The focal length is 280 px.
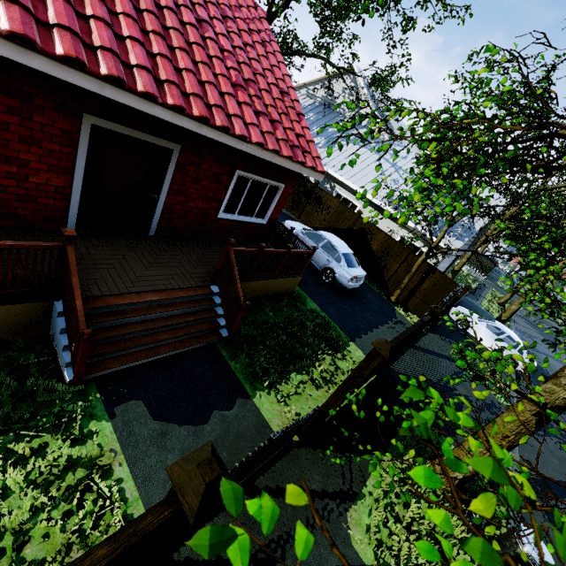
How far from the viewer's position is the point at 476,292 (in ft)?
95.2

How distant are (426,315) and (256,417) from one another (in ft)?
16.1

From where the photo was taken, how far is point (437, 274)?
43.1 feet

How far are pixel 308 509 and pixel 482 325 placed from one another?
1503 centimetres

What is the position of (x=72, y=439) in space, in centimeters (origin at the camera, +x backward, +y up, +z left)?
(-366, -203, 273)

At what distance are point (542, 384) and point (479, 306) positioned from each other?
22.3 metres

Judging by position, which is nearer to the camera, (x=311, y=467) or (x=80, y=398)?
(x=80, y=398)

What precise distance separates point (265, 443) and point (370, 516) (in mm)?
3044

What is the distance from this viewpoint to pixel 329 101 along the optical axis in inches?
831

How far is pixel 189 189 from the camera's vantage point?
6.81 meters

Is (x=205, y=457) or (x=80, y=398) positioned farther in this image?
(x=80, y=398)

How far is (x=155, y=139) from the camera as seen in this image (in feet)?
18.2

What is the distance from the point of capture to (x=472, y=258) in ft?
155

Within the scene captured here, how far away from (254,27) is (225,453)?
1092cm

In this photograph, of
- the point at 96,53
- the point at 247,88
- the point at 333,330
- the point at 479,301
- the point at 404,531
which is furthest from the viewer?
the point at 479,301

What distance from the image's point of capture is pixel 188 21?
5.91 metres

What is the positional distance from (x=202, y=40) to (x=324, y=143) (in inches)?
553

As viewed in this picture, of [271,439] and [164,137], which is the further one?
[164,137]

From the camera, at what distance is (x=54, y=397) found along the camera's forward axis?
389 cm

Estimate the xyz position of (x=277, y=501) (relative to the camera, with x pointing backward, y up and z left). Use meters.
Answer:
(-4.31, -3.34, 0.09)

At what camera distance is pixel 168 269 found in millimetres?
6137

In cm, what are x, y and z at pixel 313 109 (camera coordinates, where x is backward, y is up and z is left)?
(-2131, 1309, -230)

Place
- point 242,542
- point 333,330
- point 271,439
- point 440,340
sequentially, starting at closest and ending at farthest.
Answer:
point 242,542 → point 271,439 → point 333,330 → point 440,340
